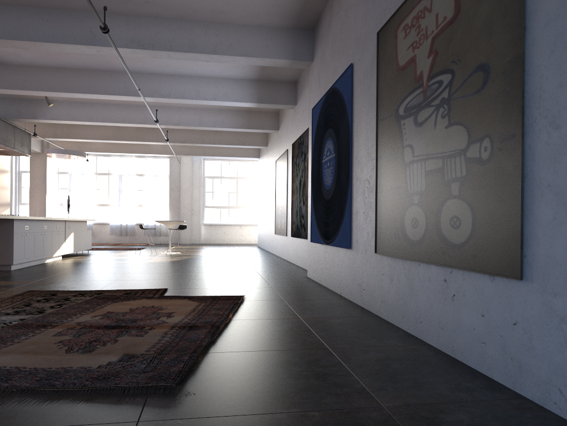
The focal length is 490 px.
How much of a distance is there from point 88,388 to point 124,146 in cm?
1724

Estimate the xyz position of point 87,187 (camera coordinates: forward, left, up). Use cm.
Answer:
(2068, 916, 154)

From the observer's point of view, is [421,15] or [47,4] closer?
[421,15]

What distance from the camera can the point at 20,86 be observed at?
9728mm

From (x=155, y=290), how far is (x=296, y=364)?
3569mm

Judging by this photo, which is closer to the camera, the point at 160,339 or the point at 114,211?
the point at 160,339

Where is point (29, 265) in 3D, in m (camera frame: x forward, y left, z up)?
(9.49, 5.33, -0.82)

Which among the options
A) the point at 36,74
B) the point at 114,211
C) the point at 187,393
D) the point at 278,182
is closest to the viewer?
the point at 187,393

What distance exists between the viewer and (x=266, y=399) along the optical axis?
2378mm

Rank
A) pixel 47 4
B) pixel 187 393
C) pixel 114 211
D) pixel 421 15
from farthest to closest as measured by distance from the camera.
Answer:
pixel 114 211
pixel 47 4
pixel 421 15
pixel 187 393

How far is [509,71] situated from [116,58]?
847cm

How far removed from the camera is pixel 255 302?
5.35 meters

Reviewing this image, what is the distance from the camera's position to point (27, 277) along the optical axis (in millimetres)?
7649

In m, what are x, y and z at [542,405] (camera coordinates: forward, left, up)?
(2.33, -1.13, -0.86)

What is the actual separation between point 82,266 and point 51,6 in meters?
4.76

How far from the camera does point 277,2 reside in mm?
6884

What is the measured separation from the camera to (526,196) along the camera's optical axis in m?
2.46

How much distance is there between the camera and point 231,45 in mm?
7630

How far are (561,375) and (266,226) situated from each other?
1464cm

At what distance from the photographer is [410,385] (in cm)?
261

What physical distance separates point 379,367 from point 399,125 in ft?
6.86

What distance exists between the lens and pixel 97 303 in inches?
198

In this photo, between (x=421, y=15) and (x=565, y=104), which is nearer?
(x=565, y=104)
